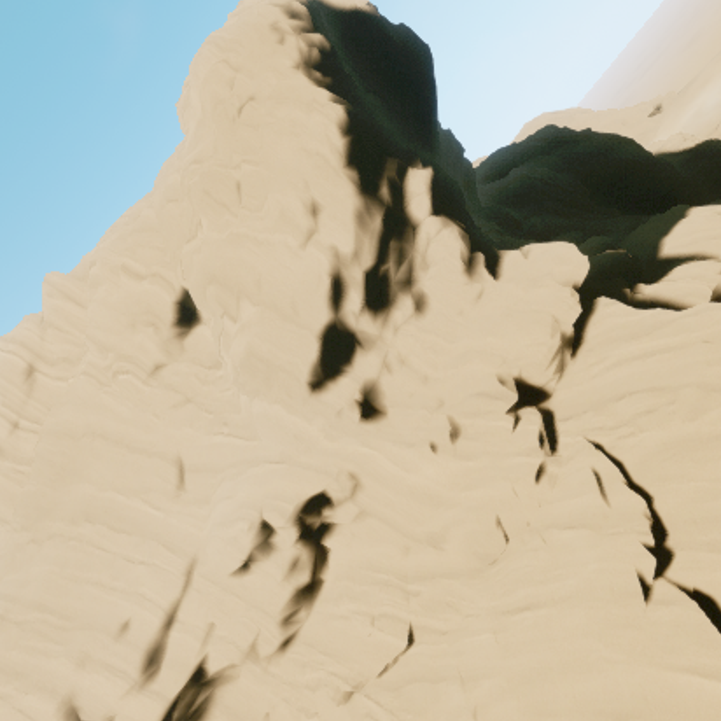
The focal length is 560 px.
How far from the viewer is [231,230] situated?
22.8 meters

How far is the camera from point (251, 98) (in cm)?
2289

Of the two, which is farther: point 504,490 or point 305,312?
point 305,312

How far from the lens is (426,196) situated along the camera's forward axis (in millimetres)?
22016

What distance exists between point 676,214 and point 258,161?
22.6 meters

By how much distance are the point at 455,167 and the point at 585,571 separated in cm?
2603

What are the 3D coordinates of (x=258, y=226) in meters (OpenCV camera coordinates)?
(-4.02, -5.45, 22.47)

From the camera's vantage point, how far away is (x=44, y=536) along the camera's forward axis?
30750mm

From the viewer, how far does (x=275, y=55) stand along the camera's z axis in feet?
75.2

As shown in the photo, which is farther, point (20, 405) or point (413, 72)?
point (20, 405)

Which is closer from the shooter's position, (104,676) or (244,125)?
(244,125)

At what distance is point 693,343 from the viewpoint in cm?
1700

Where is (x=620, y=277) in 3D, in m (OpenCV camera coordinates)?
(11.09, -3.56, 22.51)

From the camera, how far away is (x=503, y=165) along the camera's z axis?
5187cm

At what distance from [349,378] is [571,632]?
1147 cm

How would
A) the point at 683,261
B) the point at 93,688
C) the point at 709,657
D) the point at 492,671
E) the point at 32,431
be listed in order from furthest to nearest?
the point at 32,431 → the point at 93,688 → the point at 683,261 → the point at 492,671 → the point at 709,657

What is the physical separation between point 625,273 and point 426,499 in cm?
1267

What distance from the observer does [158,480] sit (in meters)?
28.4

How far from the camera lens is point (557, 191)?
41.5m

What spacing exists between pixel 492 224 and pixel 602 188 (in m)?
18.0

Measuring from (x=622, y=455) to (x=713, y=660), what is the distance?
5746 mm

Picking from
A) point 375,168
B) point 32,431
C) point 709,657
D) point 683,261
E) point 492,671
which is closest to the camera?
point 709,657

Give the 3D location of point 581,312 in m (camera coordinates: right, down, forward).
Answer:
(8.66, -1.91, 20.94)
